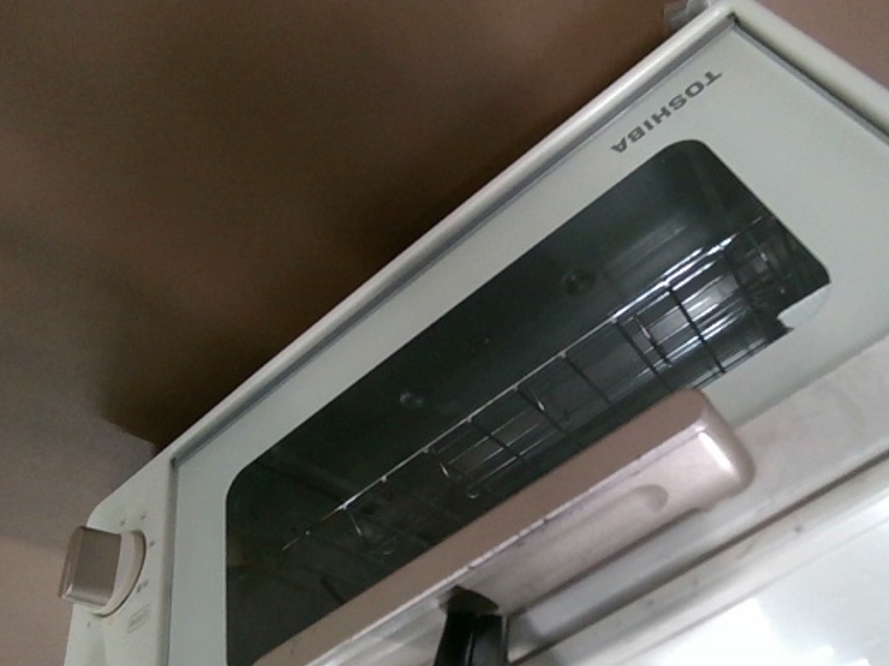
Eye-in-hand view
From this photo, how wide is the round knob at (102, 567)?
3 cm
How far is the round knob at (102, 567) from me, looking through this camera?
27 cm
